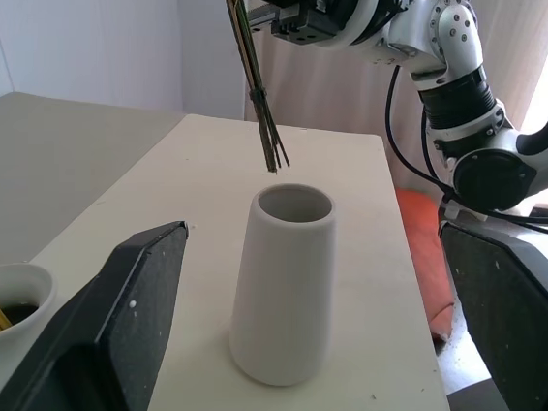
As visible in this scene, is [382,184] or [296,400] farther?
[382,184]

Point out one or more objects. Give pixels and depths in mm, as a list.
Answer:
- cone vase (284, 283): 245 mm

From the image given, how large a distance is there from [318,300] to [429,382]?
4.87 inches

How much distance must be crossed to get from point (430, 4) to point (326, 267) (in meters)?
0.236

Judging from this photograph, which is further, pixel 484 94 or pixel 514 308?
pixel 484 94

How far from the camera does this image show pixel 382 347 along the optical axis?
0.323m

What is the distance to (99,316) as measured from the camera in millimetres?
61

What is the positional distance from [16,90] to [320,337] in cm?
90.5

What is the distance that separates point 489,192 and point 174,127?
57.7cm

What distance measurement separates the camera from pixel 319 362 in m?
0.296

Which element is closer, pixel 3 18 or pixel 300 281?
pixel 300 281

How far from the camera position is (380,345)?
1.066ft

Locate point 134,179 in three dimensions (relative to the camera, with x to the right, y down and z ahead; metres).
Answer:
(-0.201, -0.037, 0.550)

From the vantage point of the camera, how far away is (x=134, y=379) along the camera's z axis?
6.7 centimetres

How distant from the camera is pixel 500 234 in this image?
0.084 metres

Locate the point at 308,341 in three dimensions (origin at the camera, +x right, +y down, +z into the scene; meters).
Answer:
(0.025, 0.099, 0.274)

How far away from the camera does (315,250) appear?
0.782 ft

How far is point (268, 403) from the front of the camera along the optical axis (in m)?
0.275
